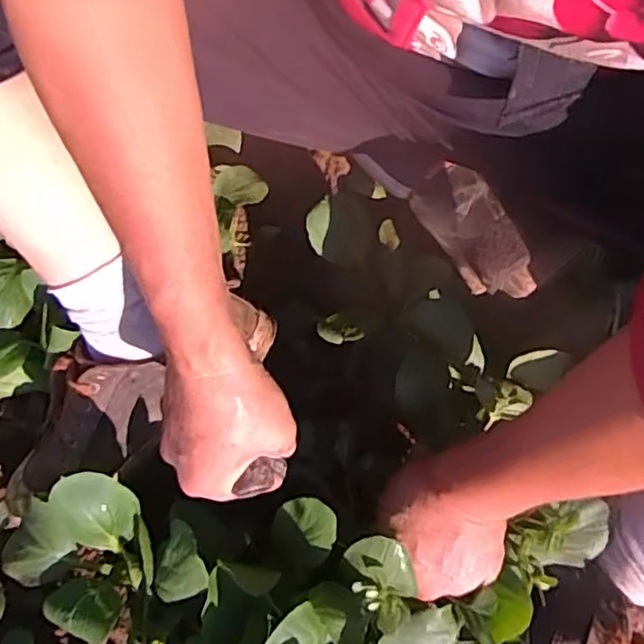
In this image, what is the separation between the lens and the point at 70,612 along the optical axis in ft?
1.348

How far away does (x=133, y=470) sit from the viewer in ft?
1.572

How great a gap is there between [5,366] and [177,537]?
0.192 metres

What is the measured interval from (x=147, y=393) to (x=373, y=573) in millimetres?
201

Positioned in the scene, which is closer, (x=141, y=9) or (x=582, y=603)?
(x=141, y=9)

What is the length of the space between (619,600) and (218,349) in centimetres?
30.1

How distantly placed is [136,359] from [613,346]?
1.032ft

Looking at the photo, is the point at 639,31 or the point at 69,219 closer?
the point at 639,31

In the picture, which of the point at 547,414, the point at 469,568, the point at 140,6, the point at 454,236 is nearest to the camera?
the point at 140,6

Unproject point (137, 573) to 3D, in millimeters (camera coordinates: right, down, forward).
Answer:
(-122, 166, 424)

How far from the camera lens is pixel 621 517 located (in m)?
0.407

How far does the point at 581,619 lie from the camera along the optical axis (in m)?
0.419

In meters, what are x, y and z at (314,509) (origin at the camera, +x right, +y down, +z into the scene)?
(-0.005, 0.118, 0.405)

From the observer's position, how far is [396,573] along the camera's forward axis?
38.6 cm

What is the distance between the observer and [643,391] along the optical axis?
0.252 metres

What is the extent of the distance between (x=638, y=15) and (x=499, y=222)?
291mm

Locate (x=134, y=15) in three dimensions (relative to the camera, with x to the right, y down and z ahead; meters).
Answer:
(-0.077, -0.126, 0.264)

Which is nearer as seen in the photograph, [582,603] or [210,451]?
[210,451]

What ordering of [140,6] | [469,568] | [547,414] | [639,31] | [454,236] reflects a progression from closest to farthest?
[639,31] < [140,6] < [547,414] < [469,568] < [454,236]

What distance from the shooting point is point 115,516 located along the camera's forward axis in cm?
41.5

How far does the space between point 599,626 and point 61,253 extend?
41.9 cm

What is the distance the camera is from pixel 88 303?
0.428 m

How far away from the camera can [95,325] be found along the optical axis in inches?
17.29
